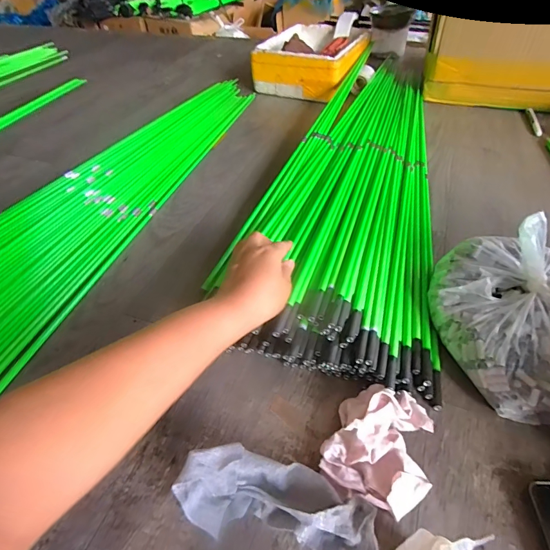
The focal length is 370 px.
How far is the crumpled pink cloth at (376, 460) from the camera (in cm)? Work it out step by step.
Endpoints: (332, 434), (429, 491)
True size: about 9.9 cm
Size in pixels = sqrt((429 - 332)^2 + (491 - 434)^2) = 113 px
Depth = focal length * true size / size in pixels = 370 * 9.9 / 113 = 32.4 cm
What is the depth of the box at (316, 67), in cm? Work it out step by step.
Endpoints: (250, 52), (362, 52)
True size: about 29.2 cm
Size in pixels = 362 - 250 = 112 px
Depth = focal length * true size / size in pixels = 370 * 29.2 / 112 = 96.5 cm
